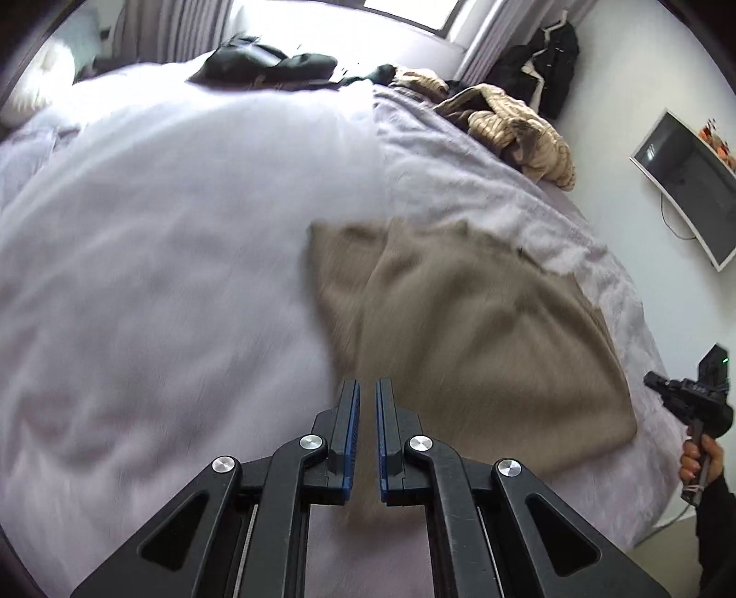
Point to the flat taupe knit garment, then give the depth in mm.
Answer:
(460, 331), 239 mm

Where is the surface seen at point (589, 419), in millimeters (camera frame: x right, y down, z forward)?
(250, 121, 239)

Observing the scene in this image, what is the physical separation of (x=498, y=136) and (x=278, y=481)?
807 mm

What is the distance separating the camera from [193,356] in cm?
15.4

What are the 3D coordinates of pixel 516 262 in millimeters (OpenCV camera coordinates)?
(190, -67, 333)

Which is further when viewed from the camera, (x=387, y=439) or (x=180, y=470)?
(x=180, y=470)

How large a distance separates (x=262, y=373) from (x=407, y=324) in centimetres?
11.5

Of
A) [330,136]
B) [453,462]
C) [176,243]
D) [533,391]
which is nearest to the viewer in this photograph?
[453,462]

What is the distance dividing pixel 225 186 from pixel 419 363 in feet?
0.811

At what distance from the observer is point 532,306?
0.301m

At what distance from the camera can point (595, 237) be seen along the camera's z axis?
1.729ft

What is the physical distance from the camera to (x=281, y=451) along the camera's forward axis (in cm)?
7.3

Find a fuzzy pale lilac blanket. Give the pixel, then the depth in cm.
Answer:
[161, 239], 18.1 cm

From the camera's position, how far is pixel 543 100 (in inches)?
45.30

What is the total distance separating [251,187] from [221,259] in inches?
3.99

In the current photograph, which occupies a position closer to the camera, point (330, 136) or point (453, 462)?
point (453, 462)

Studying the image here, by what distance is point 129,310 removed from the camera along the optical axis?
145 millimetres

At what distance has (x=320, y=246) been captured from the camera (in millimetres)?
235

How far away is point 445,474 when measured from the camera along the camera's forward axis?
65 mm
